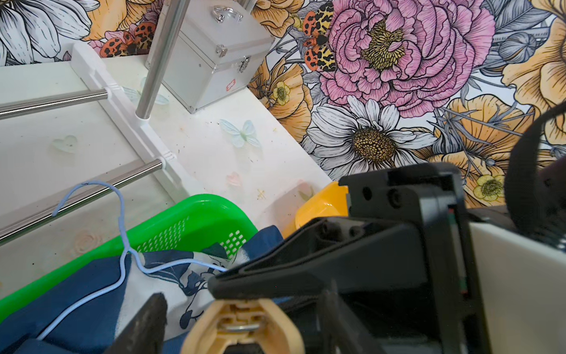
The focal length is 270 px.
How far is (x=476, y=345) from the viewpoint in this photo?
12.0cm

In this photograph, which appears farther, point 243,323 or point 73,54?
point 73,54

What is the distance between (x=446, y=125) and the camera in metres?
0.651

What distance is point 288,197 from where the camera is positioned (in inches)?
24.40

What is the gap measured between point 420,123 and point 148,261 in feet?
2.127

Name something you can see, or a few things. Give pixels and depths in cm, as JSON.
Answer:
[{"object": "peach clothespin", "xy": [241, 324], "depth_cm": 10.1}]

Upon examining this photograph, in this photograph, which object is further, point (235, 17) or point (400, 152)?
point (400, 152)

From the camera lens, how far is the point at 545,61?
1.791 feet

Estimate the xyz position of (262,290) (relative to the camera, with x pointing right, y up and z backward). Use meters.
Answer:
(-0.009, -0.040, -0.103)

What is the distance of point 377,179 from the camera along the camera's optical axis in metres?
0.134

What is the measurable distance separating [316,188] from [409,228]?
59.9 cm

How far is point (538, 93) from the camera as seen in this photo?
56.7 cm

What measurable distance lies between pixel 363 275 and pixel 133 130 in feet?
1.441

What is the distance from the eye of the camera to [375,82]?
2.234ft

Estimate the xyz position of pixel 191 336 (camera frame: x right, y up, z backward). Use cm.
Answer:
(-3.0, -4.8, -8.7)

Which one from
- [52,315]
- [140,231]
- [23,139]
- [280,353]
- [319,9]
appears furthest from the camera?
[319,9]

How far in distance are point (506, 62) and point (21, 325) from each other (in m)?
0.794

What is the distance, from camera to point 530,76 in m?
0.562
